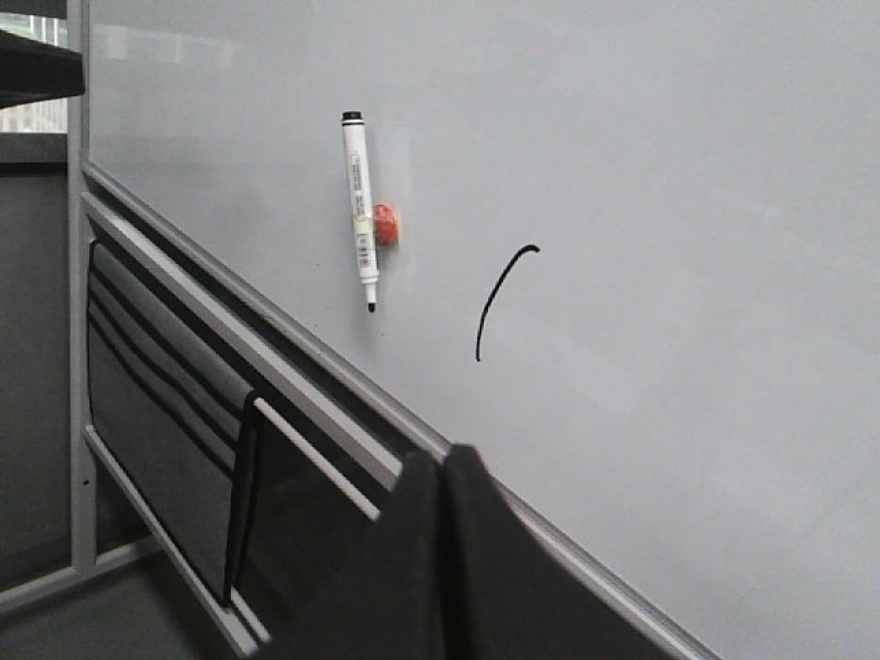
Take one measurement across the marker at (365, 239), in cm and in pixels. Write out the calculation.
Real span: about 13.3 cm
Opposite edges: (351, 111), (373, 310)
Span in pixels = sqrt((373 - 351)^2 + (310 - 111)^2) = 200 px
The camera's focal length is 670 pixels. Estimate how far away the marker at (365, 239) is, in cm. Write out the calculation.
Depth = focal length * real span / span in pixels = 670 * 13.3 / 200 = 44.6 cm
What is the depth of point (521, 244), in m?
0.390
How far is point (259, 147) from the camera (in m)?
0.563
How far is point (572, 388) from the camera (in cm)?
38.0
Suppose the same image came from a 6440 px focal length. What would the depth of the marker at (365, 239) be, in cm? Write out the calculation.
Depth = focal length * real span / span in pixels = 6440 * 13.3 / 200 = 428.3 cm
